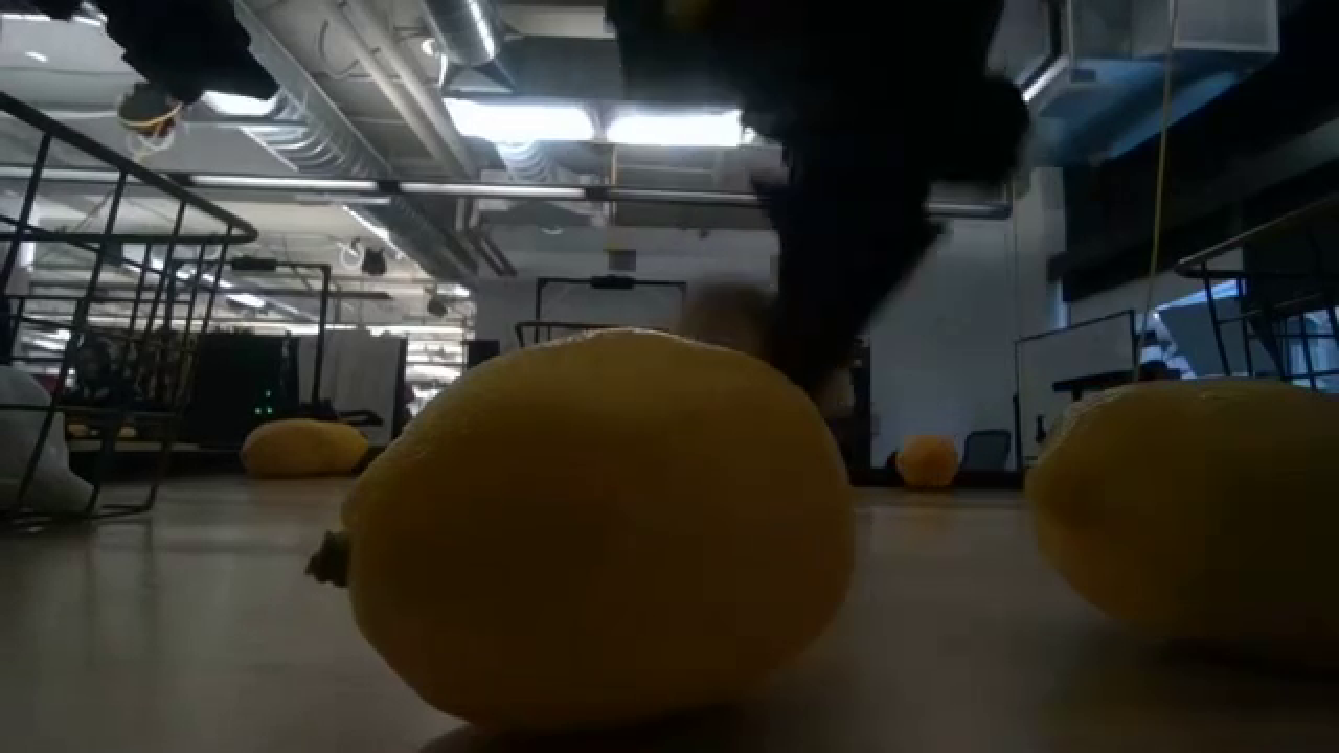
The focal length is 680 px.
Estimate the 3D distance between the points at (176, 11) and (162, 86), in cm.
11.6
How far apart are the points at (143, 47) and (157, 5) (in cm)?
7.4
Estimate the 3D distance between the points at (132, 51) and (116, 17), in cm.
2.2
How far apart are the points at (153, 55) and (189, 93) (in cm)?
6.3
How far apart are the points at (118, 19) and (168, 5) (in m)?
0.09
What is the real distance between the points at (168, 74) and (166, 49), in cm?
1.3
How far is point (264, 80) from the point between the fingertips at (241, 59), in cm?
2.2
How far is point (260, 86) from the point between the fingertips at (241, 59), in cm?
2.2
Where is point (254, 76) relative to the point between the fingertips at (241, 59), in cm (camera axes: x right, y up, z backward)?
-0.7, 0.2, -2.1
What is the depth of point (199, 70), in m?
0.33
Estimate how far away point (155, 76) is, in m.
0.34
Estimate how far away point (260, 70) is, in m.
0.33
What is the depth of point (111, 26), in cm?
33.5
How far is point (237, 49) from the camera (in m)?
0.33
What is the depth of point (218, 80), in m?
0.33
